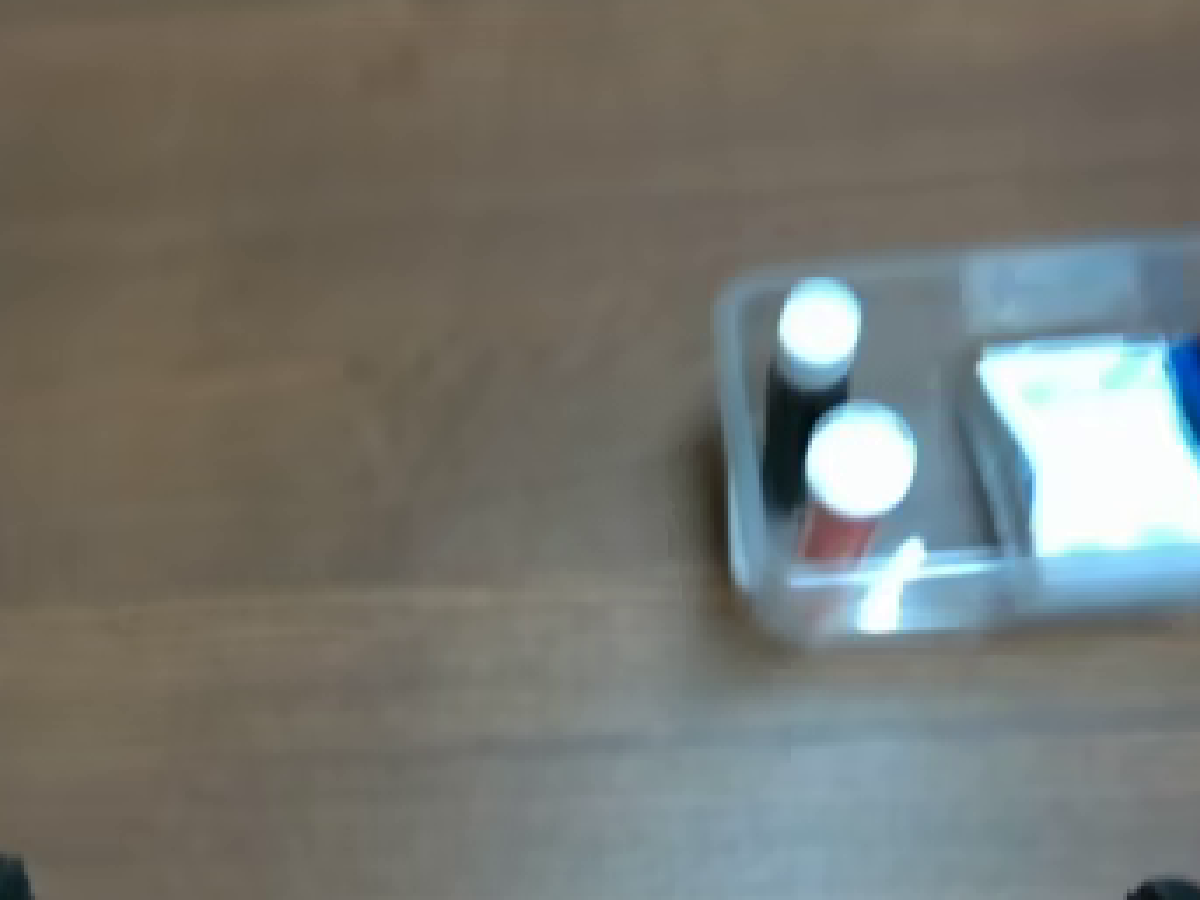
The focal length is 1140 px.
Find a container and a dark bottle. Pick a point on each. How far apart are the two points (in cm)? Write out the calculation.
Container: pixel (942, 579), depth ~ 42.3 cm
Dark bottle: pixel (820, 323), depth ~ 42.3 cm
Gap in the image plane ~ 10.5 cm
Depth gap = 42.3 - 42.3 = 0.0 cm
Straight-line distance = sqrt(gap in the image plane**2 + depth gap**2) = sqrt(10.5**2 + 0.0**2) = 10.5 cm
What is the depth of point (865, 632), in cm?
49.1
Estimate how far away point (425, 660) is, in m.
0.498
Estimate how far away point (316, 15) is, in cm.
65.9
